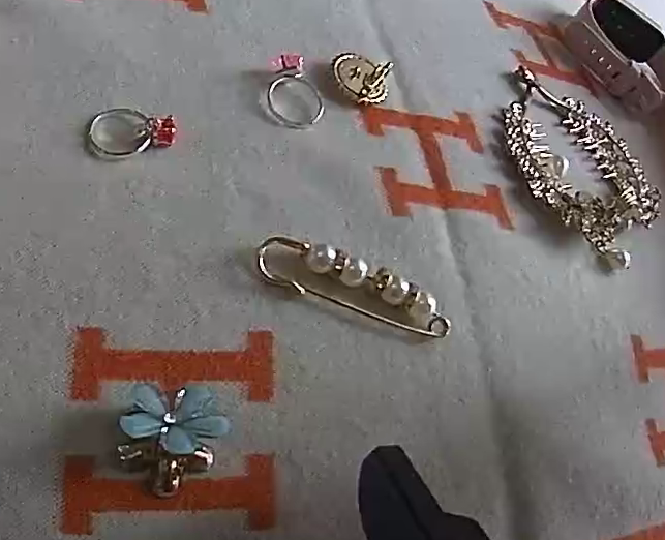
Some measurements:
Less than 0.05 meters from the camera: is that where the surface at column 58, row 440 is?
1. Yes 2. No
2.
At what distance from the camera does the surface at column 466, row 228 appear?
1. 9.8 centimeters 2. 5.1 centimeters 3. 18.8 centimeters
3.
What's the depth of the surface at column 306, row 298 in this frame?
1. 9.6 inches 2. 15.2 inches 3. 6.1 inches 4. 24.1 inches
3.
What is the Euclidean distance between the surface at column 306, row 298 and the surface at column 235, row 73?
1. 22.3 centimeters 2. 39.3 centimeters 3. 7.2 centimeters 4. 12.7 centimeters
3.
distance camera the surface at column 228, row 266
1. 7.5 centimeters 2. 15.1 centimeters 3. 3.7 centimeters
2.
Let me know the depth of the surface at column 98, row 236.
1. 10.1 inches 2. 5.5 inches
2.
